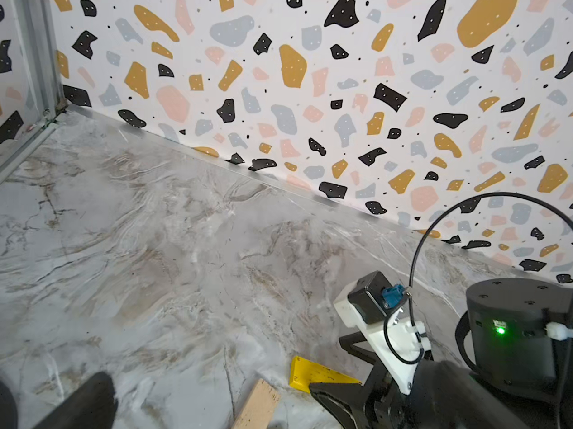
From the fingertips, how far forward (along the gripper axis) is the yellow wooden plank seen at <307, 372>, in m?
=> 0.181 m
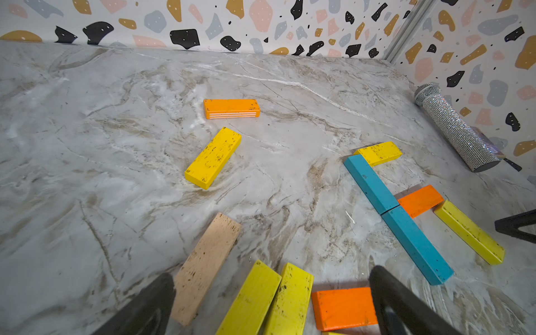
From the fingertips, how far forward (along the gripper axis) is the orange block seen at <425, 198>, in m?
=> 0.174 m
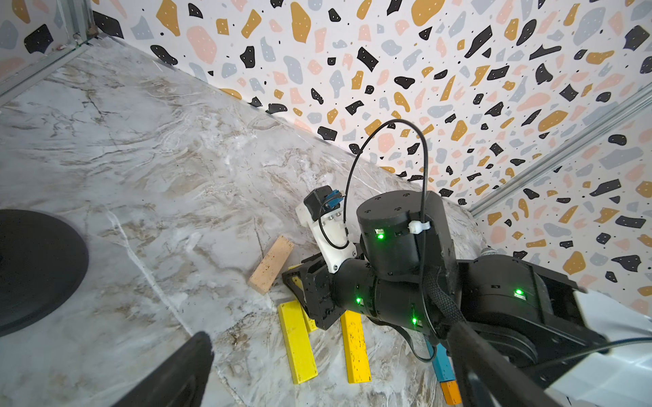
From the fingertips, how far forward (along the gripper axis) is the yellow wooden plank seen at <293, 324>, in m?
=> 0.142 m
